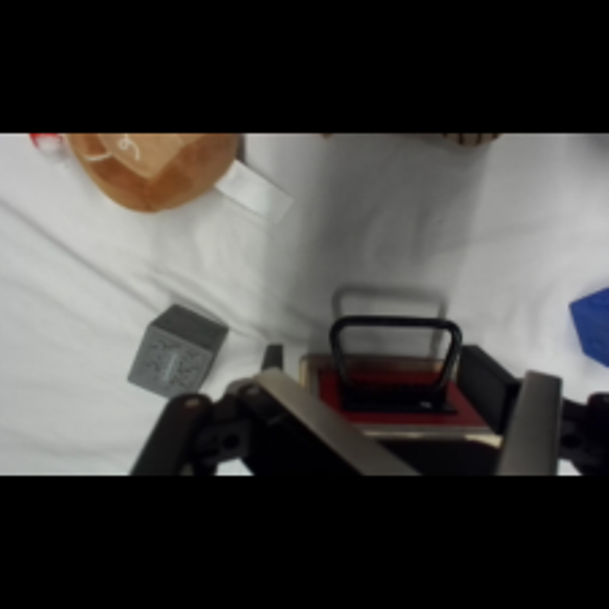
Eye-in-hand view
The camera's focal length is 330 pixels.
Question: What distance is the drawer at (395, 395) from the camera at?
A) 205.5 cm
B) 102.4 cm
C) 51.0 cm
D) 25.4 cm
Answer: D

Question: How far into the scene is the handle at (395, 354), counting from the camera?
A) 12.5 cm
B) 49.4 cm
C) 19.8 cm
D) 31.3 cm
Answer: D

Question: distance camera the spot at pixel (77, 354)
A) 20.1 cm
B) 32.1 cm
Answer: B

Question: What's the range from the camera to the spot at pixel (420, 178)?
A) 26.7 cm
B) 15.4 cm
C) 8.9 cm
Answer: A

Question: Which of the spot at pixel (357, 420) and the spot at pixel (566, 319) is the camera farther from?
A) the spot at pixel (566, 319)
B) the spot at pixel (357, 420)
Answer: A

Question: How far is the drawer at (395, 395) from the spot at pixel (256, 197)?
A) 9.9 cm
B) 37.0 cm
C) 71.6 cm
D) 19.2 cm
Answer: D

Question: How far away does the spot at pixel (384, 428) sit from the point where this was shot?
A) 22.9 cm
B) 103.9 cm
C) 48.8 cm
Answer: A

